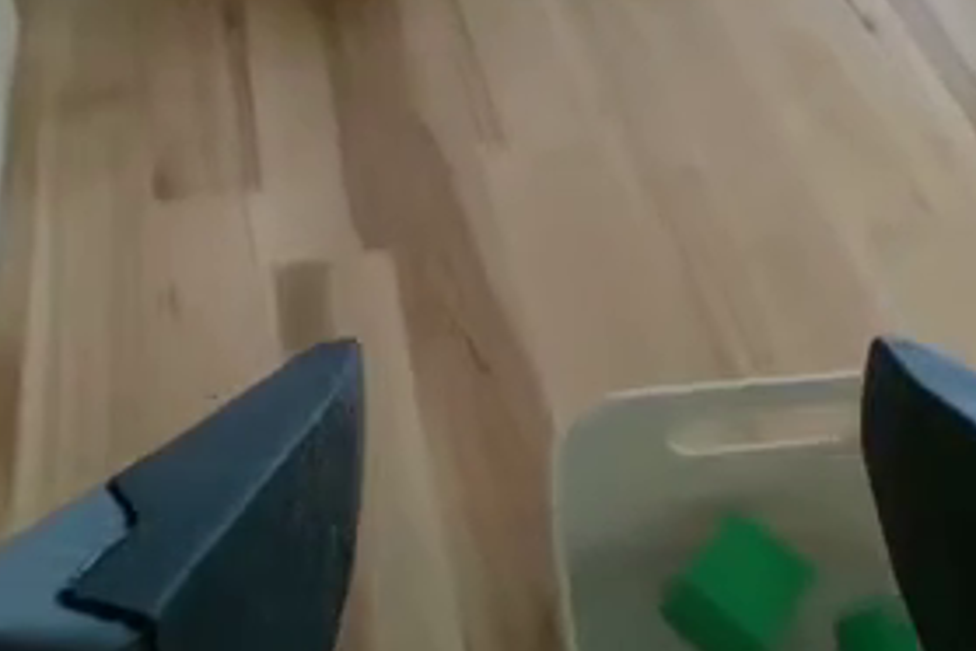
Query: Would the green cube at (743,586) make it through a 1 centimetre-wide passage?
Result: No
